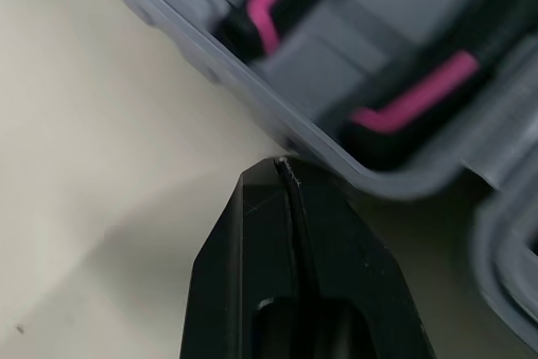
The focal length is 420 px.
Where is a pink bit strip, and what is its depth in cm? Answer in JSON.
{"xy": [463, 65], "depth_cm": 8.2}
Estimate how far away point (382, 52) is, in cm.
10.3
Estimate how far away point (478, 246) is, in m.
0.07
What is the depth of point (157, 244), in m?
0.10
